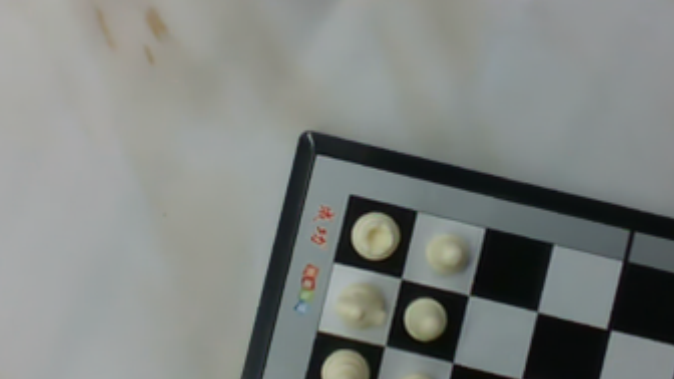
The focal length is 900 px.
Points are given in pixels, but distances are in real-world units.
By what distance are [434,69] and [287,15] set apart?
2.06 inches

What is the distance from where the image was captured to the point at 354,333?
11.31 inches

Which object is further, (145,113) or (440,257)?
(145,113)

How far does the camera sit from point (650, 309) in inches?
11.38

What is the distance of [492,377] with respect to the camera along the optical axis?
11.35 inches

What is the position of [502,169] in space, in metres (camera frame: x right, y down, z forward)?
(0.056, -0.007, 0.305)

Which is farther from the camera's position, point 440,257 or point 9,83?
point 9,83

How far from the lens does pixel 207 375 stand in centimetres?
30.2

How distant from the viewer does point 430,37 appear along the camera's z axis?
0.305m

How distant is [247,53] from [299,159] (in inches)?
1.69

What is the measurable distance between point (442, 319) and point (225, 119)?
0.320ft

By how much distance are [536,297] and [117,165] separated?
0.474 ft

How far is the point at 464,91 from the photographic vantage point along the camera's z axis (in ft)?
1.000

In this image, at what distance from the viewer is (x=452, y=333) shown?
0.289 m

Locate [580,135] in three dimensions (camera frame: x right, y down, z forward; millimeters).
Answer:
(82, -18, 305)

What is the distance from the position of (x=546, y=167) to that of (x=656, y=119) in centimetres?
4.0

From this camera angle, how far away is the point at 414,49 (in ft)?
1.000

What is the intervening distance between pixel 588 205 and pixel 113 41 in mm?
165

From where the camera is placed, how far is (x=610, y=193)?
1.000ft

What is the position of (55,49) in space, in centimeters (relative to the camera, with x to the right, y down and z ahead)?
(-9.4, -4.7, 30.3)
